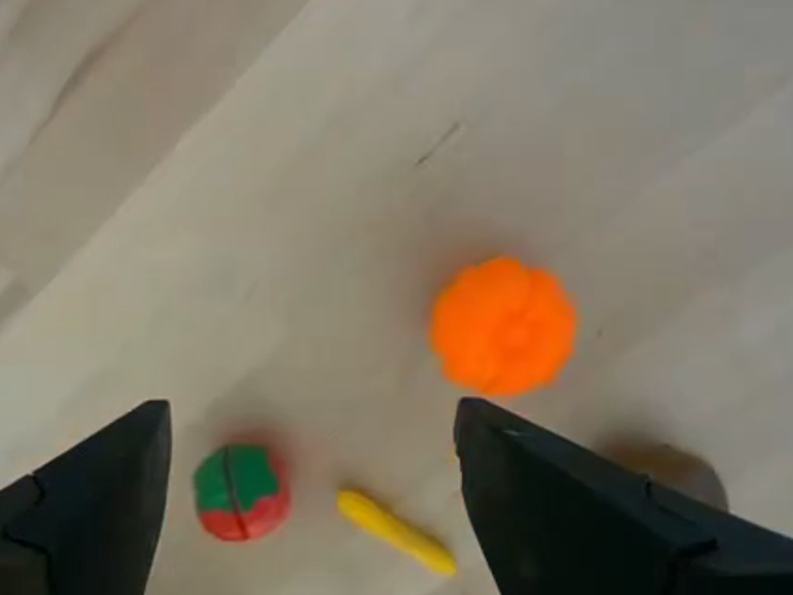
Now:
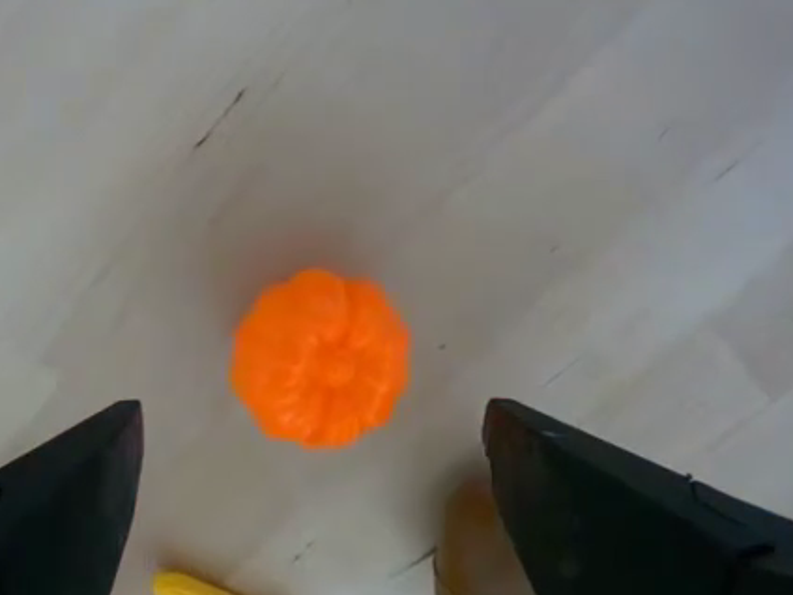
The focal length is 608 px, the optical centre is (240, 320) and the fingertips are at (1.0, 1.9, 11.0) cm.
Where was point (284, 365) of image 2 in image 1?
[472, 327]
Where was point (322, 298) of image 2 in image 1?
[509, 278]
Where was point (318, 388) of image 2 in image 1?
[498, 347]
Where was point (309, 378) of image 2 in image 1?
[492, 339]
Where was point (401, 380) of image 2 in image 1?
[569, 347]
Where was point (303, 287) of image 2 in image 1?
[494, 269]
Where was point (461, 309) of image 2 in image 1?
[624, 299]
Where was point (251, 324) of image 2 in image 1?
[450, 294]
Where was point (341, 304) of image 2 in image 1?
[523, 284]
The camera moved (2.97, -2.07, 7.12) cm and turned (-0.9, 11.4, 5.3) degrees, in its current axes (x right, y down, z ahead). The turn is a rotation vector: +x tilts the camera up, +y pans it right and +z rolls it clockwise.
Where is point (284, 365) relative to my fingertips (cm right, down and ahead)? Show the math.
Same point in image 1: (472, 327)
Lens distortion: small
Without the rotation = (472, 327) rotated by (0.9, -11.4, -5.3) degrees = (341, 302)
Shift in y = 302 - 365 = -63 px
Pixels from centre = 302 - 320 = -18 px
Depth = (focal length * move down - pixels from centre * move ahead) / shift = (608 * (-2.07) - (-18) * 7.12) / (-63) = (-1258.56 - (-128.16)) / (-63) = -1130.4 / (-63) = 17.9 cm
Right of the camera = (x - centre x) * depth / focal length = (284 - 240) * 17.9 / 608 = 1.3 cm
Down from the camera = (y - centre y) * depth / focal length = (365 - 320) * 17.9 / 608 = 1.3 cm
From the fingertips = (right, down, depth) - fingertips = (1.3, 1.3, 17.9) - (1.0, 1.9, 11.0) = (0.3, -0.6, 6.9) cm
Is that point where the fingertips would close? no
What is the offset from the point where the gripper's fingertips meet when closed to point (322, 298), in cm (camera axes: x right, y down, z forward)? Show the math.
Same point in image 1: (509, 278)
Lens distortion: small
Without the rotation = (509, 278) rotated by (0.9, -11.4, -5.3) degrees = (370, 254)
Shift in x = 370 - 322 = 48 px
Pixels from centre = 370 - 240 = 130 px
Depth = (focal length * move right - pixels from centre * move ahead) / shift = (608 * 2.97 - 130 * 7.12) / 48 = (1805.76 - 925.6) / 48 = 880.16 / 48 = 18.3 cm
Right of the camera = (x - centre x) * depth / focal length = (322 - 240) * 18.3 / 608 = 2.5 cm
Down from the camera = (y - centre y) * depth / focal length = (298 - 320) * 18.3 / 608 = -0.7 cm
From the fingertips = (right, down, depth) - fingertips = (2.5, -0.7, 18.3) - (1.0, 1.9, 11.0) = (1.5, -2.6, 7.3) cm
Is that point where the fingertips would close? no
